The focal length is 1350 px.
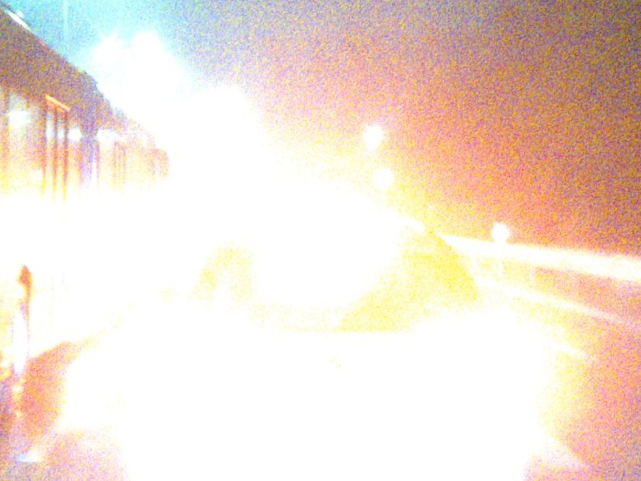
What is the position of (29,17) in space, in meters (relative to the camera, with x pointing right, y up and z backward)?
(-2.47, 1.80, -11.40)

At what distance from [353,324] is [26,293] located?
5.16 m

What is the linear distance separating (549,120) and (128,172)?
81.3ft

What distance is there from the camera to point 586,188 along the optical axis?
132 ft

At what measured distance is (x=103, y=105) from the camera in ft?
49.2

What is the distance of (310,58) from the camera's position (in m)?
5.55

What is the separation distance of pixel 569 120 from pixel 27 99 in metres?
32.2

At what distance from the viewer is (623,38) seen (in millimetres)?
30571

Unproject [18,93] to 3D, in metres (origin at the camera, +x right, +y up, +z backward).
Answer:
(-2.18, 1.00, -9.66)

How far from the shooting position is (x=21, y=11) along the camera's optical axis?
36.0 ft

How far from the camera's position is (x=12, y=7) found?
10576 mm

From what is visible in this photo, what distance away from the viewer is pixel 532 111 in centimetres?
4125

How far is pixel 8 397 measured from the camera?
9.75 m

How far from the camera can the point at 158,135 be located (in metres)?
24.2

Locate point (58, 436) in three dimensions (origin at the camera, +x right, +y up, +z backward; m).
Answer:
(-1.80, -1.28, -9.21)
